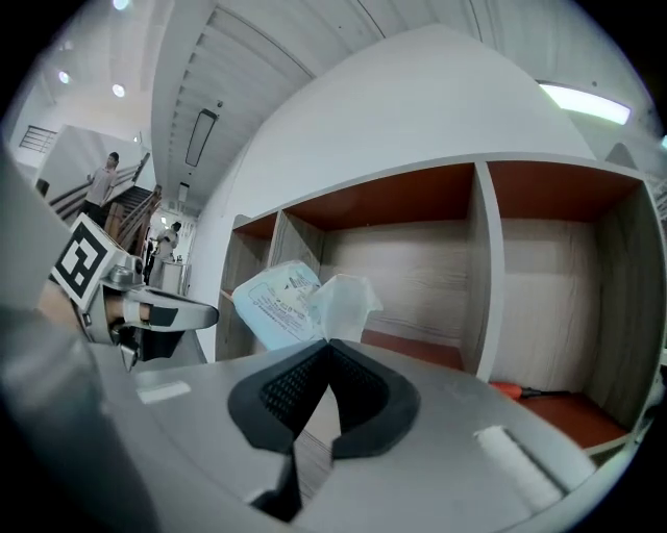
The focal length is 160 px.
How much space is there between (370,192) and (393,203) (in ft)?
0.14

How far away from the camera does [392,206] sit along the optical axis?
0.23 m

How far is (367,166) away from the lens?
0.34 meters

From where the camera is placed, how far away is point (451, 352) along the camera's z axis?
17.0 centimetres

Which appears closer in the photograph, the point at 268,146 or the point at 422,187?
the point at 422,187

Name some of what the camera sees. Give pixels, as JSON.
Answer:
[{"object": "pack", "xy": [278, 302]}]

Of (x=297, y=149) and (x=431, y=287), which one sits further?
(x=297, y=149)

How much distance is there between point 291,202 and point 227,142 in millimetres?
2515

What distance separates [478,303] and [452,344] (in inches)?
4.23

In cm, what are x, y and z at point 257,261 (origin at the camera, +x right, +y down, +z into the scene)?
(-27.9, -1.2, 54.7)

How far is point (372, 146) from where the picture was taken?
34.5 centimetres

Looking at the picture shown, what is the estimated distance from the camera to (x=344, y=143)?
413mm

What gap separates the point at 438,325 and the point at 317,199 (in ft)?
0.89

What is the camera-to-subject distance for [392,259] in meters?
0.27

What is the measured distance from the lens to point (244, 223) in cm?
40.5

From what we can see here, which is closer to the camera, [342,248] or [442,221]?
[442,221]

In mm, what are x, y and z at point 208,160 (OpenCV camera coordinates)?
(-2048, -1716, 1891)

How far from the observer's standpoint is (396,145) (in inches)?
11.95
